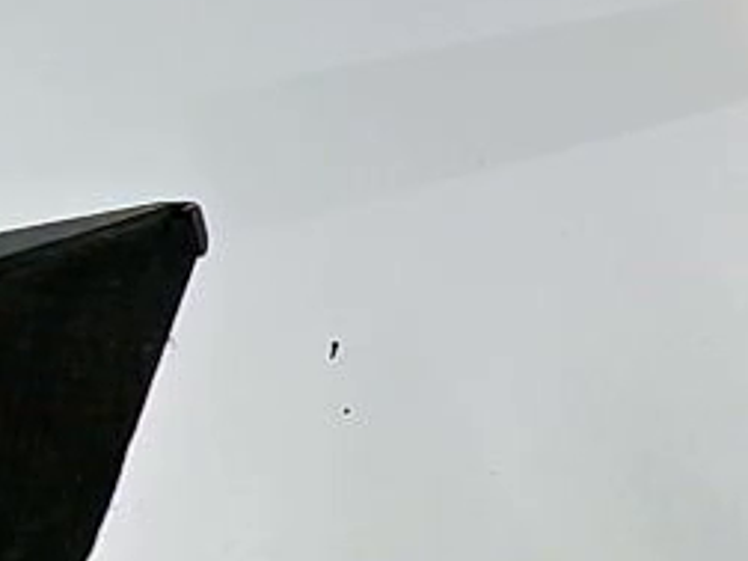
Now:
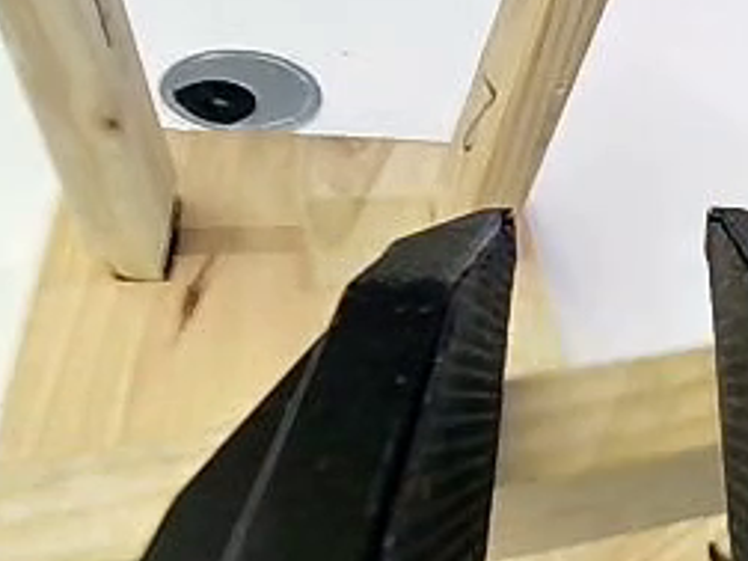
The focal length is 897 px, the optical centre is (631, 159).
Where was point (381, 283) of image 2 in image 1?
on the gripper
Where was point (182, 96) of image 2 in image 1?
out of view
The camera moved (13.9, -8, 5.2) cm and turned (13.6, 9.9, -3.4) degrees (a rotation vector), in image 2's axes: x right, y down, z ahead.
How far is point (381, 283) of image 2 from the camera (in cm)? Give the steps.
Same point in image 1: it moves with the camera, so can't triangulate
Estimated depth ≈ 7.9 cm
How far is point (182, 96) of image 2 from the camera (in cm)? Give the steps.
Same point in image 1: out of view, so can't triangulate
Estimated depth ≈ 34.8 cm
